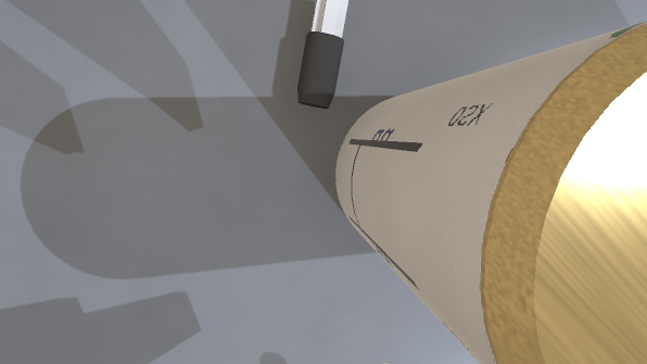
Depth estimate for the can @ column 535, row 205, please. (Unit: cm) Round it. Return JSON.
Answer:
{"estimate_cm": 5}
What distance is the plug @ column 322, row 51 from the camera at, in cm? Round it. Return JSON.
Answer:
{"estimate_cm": 15}
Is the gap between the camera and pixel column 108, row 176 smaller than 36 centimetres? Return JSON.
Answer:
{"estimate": true}
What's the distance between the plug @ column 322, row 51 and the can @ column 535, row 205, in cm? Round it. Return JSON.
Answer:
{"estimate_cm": 11}
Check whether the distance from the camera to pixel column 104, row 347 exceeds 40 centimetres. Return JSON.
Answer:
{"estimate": false}
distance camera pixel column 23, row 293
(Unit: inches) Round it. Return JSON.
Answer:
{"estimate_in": 6}
